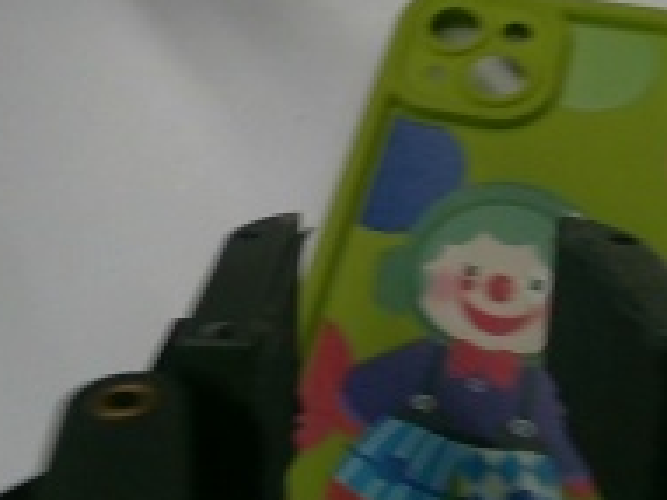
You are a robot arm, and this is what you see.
the case at (522,148) distance to camera ... 161 mm
the spot at (214,333) vs the spot at (350,211) nearer ... The spot at (214,333)
the spot at (22,36) depth estimate ... 217 mm
the spot at (155,152) z-depth ... 189 mm
